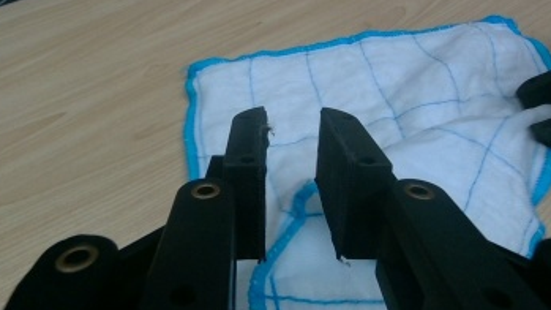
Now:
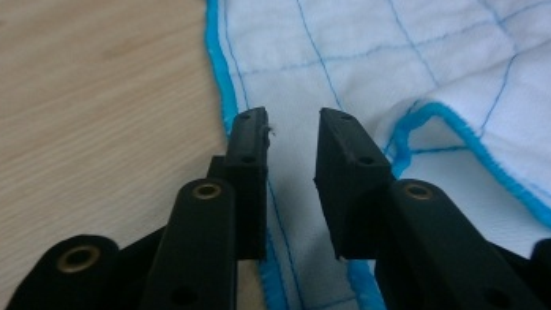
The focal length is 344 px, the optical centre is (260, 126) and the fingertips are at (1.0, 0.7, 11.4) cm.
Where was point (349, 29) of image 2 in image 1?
[286, 123]
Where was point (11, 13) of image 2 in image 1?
[69, 107]
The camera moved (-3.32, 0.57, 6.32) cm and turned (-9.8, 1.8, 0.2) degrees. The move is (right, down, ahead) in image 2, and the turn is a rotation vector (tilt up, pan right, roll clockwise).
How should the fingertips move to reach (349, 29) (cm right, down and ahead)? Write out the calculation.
Match in image 1: (286, 123)
Lens distortion: small
With the camera's turn undone = (286, 123) rotated by (9.8, -1.8, -0.2) degrees = (275, 63)
Parallax in x = 275 − 349 = -74 px
Pixels from centre = 275 − 260 = 15 px
Depth = (focal length × move right − pixels from centre × move ahead) ÷ parallax = (344 × (-3.32) − 15 × 6.32) ÷ (-74) = (-1142.08 − 94.8) ÷ (-74) = -1236.88 ÷ (-74) = 16.7 cm
Right of the camera = (x − centre x) × depth ÷ focal length = (349 − 260) × 16.7 ÷ 344 = 4.3 cm
Down from the camera = (y − centre y) × depth ÷ focal length = (29 − 126) × 16.7 ÷ 344 = -4.7 cm
Offset = (right, down, depth) − fingertips = (4.3, -4.7, 16.7) − (1.0, 0.7, 11.4) = (3.3, -5.4, 5.3) cm
Between the fingers? no
